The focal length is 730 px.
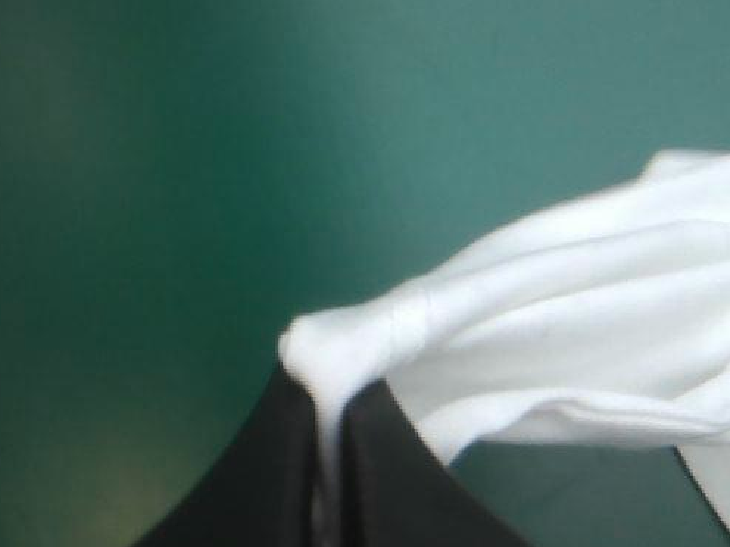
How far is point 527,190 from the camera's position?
13.85 inches

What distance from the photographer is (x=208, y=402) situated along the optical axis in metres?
0.357

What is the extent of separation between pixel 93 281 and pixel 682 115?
29.8 cm

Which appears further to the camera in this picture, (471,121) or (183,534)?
(471,121)

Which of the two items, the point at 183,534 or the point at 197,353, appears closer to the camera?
the point at 183,534

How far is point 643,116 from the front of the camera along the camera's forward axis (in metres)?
0.350

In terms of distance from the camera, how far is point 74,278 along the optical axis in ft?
1.210

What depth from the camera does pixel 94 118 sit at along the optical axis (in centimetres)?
37.5

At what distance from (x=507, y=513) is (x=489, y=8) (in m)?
0.240

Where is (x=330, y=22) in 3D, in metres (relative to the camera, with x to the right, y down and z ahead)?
(-0.018, -0.130, 0.368)

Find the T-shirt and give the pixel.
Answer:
(565,330)

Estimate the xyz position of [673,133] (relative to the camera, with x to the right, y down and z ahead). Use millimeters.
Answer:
(144, -66, 348)

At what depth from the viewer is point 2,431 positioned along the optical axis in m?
0.365

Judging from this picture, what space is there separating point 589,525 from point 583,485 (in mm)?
17

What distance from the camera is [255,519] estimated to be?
2.92 inches

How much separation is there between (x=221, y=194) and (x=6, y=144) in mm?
123

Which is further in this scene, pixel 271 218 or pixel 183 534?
pixel 271 218

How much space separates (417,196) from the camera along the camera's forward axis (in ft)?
1.166
